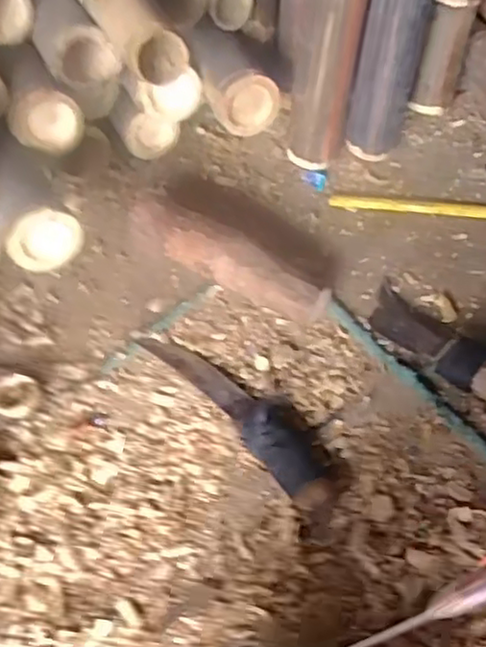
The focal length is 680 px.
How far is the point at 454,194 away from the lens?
0.83 meters

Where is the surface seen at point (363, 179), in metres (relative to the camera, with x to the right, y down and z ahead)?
(0.159, -0.180, 0.868)

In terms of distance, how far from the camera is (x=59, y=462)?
0.73 metres

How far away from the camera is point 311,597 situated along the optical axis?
0.60m

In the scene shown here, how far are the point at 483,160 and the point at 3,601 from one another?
28.65 inches

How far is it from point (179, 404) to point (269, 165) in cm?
34.7

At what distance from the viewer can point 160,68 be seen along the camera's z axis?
28.35 inches

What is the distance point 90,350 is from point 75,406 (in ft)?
0.24

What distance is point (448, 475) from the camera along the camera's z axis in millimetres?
638

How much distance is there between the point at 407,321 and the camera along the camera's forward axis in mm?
739

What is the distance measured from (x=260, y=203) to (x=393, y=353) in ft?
0.90

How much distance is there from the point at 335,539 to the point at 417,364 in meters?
0.21

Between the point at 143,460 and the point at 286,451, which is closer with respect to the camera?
the point at 286,451

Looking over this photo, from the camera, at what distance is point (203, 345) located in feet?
2.56

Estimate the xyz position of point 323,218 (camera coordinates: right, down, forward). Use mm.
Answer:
(104, -127, 845)

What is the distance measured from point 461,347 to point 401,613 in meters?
0.27

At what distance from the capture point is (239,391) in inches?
28.86

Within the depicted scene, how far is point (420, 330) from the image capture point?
0.73 meters

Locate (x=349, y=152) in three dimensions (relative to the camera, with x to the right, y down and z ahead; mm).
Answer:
(142, -216, 880)
